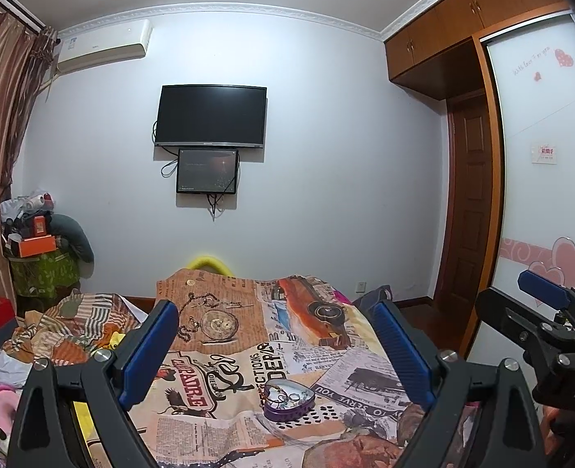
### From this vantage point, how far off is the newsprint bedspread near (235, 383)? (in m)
0.45

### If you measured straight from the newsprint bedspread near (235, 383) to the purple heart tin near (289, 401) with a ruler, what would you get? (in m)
0.13

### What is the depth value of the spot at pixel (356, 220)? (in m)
1.89

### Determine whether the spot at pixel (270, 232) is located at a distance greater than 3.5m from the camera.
No.

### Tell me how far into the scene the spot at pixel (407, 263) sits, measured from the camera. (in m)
2.09

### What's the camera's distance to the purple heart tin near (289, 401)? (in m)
0.39

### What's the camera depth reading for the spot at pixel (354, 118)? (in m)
1.76

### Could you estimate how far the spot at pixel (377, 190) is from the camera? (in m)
1.90

